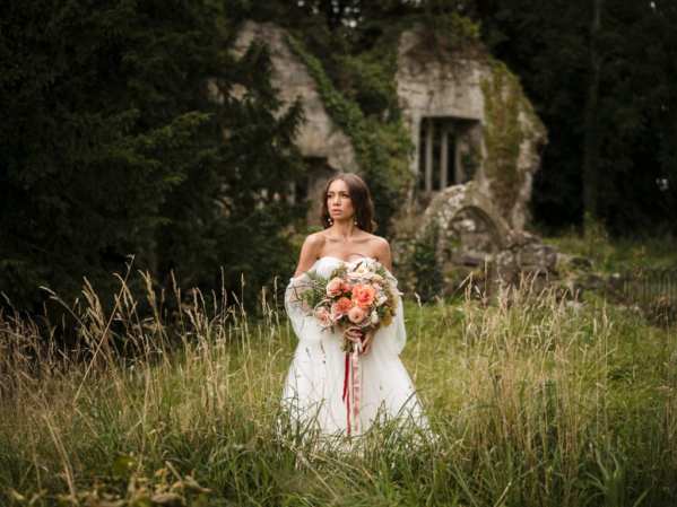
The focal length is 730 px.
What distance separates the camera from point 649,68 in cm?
1648

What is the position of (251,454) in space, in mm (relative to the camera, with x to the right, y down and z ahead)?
(-414, 958, 3493)

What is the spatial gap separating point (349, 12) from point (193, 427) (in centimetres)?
1409

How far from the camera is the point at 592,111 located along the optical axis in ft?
58.0

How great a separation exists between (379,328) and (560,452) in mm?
1219

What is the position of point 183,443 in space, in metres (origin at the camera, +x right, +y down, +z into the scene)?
(-0.74, 0.91, 3.53)

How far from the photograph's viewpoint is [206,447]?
358 cm

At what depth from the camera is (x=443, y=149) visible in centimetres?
1603

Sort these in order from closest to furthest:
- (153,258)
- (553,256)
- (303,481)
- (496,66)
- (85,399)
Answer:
(303,481), (85,399), (153,258), (553,256), (496,66)

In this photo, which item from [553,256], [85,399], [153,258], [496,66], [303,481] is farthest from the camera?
[496,66]

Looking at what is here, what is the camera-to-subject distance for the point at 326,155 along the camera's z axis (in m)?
14.0

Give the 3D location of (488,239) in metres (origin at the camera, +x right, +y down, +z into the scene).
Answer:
(2.38, -0.21, 11.62)

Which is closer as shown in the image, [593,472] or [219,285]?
[593,472]

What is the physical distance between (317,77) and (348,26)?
8.75 ft

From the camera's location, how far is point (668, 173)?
55.7ft

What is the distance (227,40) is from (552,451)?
24.1 ft

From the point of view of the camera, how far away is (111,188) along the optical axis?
5.60 meters

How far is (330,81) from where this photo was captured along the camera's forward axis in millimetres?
14016

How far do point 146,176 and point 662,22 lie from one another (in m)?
14.6

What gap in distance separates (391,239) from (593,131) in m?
8.59

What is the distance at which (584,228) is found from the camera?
16.8 meters

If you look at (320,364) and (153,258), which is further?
(153,258)

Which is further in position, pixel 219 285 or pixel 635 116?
pixel 635 116
